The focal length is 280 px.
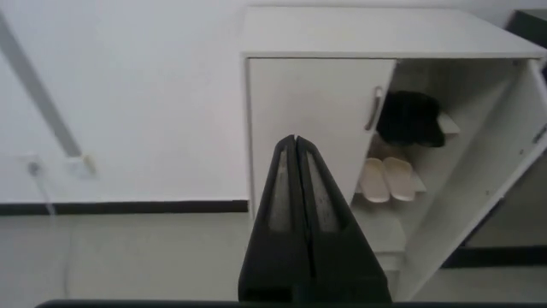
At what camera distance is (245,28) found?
1.489ft

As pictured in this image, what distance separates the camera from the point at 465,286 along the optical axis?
86.8 cm

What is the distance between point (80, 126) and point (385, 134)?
2.504 feet

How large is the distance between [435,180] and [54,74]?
93.4 cm

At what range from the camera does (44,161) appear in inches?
32.18

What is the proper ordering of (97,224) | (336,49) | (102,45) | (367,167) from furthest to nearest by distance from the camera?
(97,224)
(367,167)
(102,45)
(336,49)

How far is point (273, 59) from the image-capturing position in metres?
0.393

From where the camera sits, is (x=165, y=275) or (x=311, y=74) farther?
(x=165, y=275)

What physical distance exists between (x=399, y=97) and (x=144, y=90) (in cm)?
60.8

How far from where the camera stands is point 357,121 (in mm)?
478

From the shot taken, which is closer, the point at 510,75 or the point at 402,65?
the point at 510,75

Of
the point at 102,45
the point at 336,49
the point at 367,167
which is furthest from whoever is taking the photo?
the point at 367,167

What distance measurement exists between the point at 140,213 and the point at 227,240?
0.325m

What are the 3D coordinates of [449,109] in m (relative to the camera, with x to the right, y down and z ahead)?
(0.392, -0.110, 0.615)

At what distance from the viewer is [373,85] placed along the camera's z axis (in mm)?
434

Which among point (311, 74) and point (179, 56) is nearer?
point (311, 74)

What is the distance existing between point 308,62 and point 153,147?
571 millimetres

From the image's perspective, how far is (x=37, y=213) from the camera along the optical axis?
96.2cm

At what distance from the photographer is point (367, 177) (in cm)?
71.5

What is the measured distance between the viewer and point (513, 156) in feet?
1.656

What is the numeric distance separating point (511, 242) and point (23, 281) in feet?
4.790

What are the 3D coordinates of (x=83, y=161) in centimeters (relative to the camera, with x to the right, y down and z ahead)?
(-54.7, 0.8, 80.0)

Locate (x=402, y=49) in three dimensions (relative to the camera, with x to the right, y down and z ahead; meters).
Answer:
(0.189, -0.160, 0.408)
